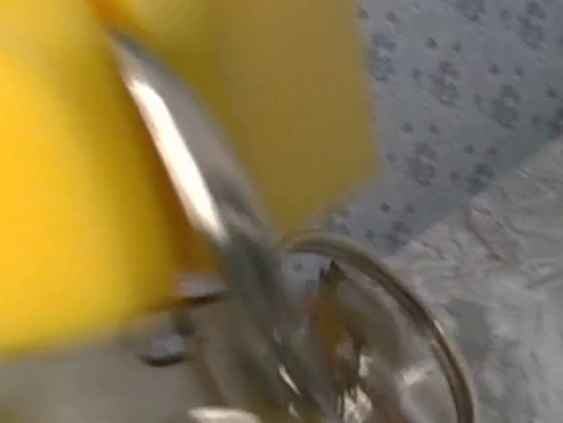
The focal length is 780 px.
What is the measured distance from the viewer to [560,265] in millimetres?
672

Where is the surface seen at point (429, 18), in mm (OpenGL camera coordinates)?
(147, 191, -813)

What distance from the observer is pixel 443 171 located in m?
0.88

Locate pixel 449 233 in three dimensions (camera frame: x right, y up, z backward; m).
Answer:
(0.167, -0.023, -0.784)

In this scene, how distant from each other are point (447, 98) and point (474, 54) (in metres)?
0.05

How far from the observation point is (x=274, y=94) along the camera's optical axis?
4.7 centimetres

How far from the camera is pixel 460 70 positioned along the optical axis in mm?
846

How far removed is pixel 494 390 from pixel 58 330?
1.931 ft

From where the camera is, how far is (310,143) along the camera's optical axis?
52 mm

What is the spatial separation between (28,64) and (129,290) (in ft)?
0.04

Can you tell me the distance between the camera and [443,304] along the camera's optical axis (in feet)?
2.29

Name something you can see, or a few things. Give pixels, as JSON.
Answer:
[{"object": "keyring", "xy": [213, 223]}]

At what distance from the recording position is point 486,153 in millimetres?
890

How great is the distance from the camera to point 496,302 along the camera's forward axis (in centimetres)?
66.9
